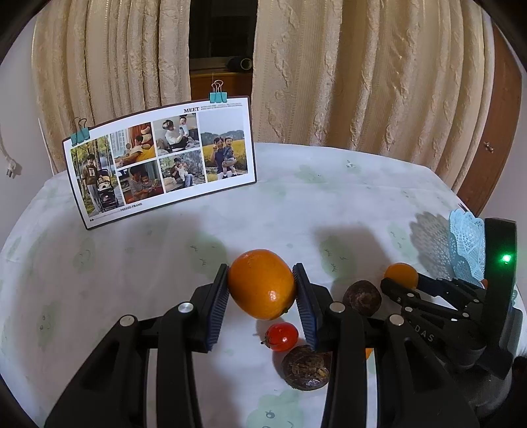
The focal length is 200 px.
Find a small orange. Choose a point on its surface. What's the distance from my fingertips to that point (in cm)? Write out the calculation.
Where the fingertips would meet: pixel (261, 270), depth ≈ 13.1 cm
Small orange: pixel (260, 281), depth ≈ 9.7 cm
Forward = object depth − fingertip depth = 9.7 − 13.1 = -3.4 cm
Right of the fingertips ≈ 0.0 cm
Down from the fingertips ≈ -0.3 cm
Straight-line distance = √(forward² + right² + down²) = √((-3.4)² + 0.0² + (-0.3)²) = 3.4 cm
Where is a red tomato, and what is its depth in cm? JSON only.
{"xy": [282, 334], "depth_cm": 14.2}
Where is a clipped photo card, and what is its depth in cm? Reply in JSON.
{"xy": [143, 161], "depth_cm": 23.9}
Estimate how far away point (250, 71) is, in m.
0.511
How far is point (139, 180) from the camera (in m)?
0.246
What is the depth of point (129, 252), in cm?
21.1
